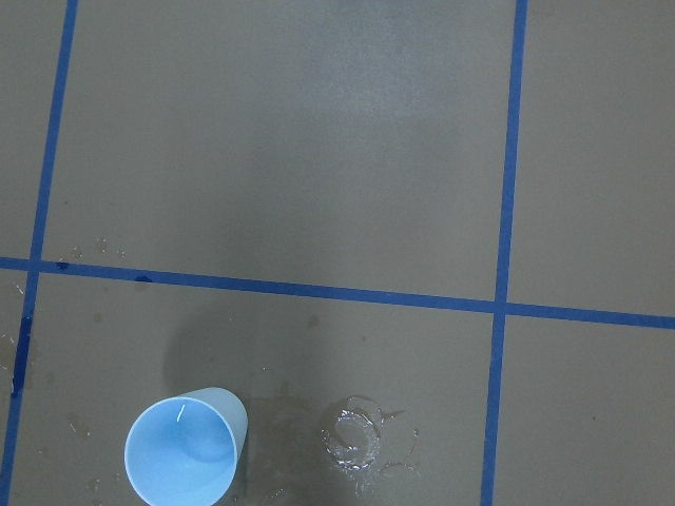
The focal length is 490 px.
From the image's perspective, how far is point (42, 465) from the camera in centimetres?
40.8

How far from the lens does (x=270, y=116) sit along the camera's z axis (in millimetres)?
421

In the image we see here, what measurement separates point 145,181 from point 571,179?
36.4 cm

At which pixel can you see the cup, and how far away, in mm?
(185, 448), 395 mm

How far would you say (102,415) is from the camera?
0.410 m

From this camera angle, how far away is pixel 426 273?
0.409m

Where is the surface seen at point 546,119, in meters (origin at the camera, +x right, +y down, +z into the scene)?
(0.178, -0.112, 0.414)

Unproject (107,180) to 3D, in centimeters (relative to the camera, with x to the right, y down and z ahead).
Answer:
(-20.0, -6.1, 42.2)

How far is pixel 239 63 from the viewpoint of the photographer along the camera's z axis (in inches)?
16.72

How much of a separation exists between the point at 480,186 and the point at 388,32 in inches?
6.13

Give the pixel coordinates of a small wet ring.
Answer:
(359, 438)

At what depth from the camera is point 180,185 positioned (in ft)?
1.376

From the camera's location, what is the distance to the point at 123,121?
42.4 centimetres

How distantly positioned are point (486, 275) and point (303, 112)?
0.687ft

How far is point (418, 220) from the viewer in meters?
0.412

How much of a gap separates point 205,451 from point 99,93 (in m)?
0.321
